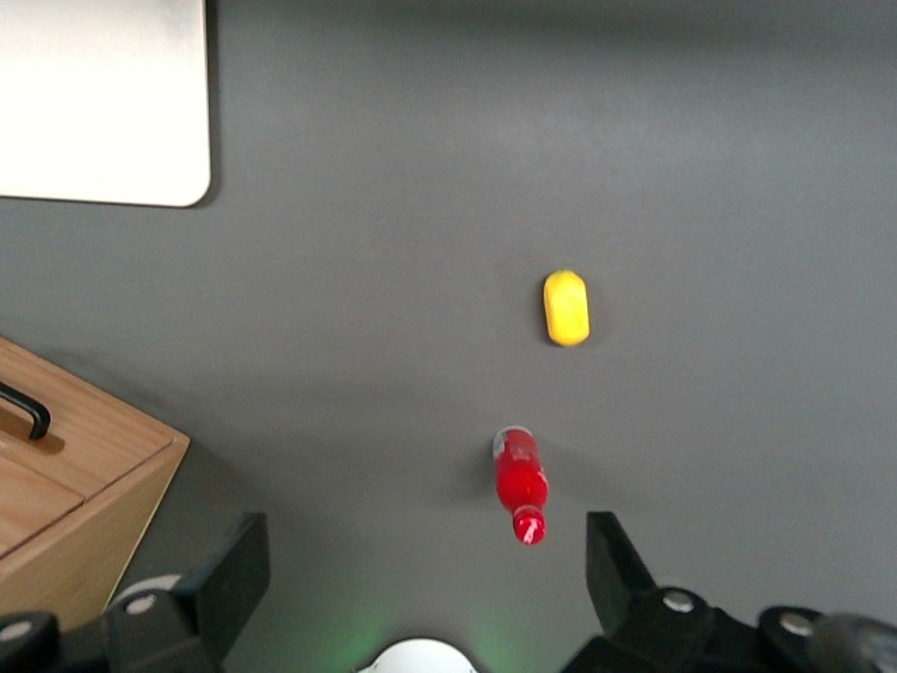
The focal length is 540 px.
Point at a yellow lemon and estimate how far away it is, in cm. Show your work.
Pixel: (566, 307)
Endpoints: (562, 269), (570, 347)
Apparent size = √((570 − 562)² + (347 − 269)²) = 78 px
True size ≈ 8.6 cm
Distance from the camera = focal length × true size / apparent size = 540 × 8.6 / 78 = 59.5 cm
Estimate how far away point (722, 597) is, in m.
0.695
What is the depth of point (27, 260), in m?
0.614
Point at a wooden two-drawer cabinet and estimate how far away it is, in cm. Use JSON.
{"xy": [70, 477], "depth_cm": 50.2}
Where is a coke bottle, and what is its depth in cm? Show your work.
Pixel: (520, 484)
Endpoints: (496, 493), (547, 478)
Apparent size = √((547 − 496)² + (493 − 478)²) = 53 px
True size ≈ 5.3 cm
Distance from the camera = focal length × true size / apparent size = 540 × 5.3 / 53 = 54.0 cm
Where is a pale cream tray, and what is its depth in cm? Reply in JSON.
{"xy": [98, 100], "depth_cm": 57.8}
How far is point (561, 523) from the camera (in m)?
0.675
